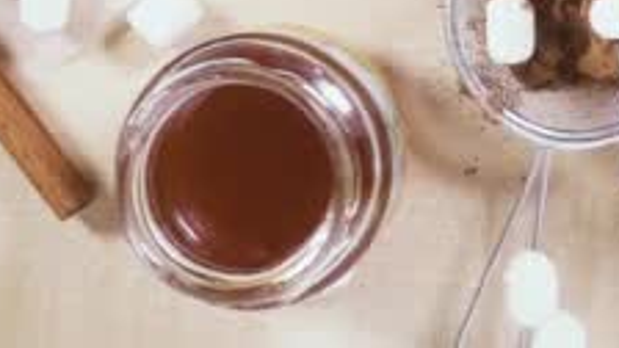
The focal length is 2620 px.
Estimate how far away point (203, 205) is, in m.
0.654
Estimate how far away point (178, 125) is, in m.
0.650
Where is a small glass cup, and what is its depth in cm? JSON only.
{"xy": [335, 122], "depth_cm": 64.7}
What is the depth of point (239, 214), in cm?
65.5
